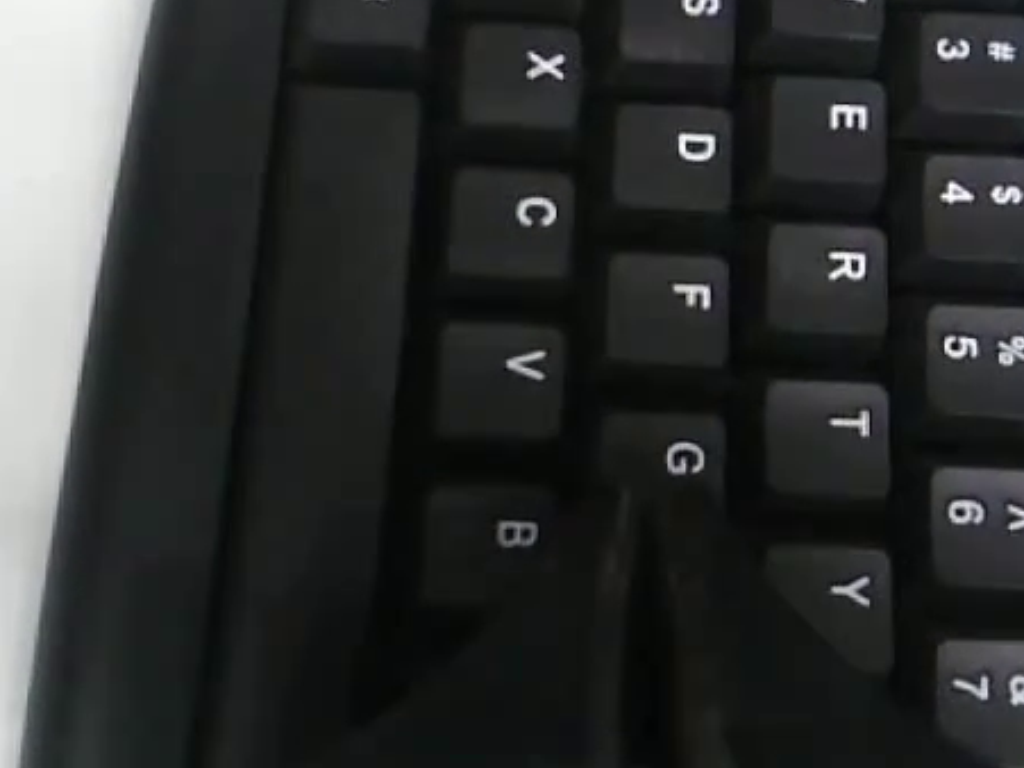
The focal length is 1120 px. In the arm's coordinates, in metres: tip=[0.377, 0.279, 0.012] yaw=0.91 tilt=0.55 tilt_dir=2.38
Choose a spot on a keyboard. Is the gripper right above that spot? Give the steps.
Keyboard: pixel (779, 162)
Where the gripper would land: (643, 621)
Gap right in the image ~ 0.016 m
Gap up in the image ~ 0.053 m
Image right, in the arm's axes = (cos(yaw), sin(yaw)) = (cos(0.91), sin(0.91)) = (0.614, 0.790)
Image up, in the arm's axes = (-sin(yaw), cos(yaw)) = (-0.790, 0.614)
Move = gap right * image right + gap up * image up = 0.016 * (0.614, 0.790) + 0.053 * (-0.790, 0.614) = (-0.032, 0.045) m
Goal = tip + move = (0.377, 0.279) + (-0.032, 0.045) = (0.345, 0.324) m
Distance to move = sqrt((-0.032)**2 + 0.045**2) = 0.055 m
Lined up (within 0.02 m)? 0.055 >= 0.02, so no
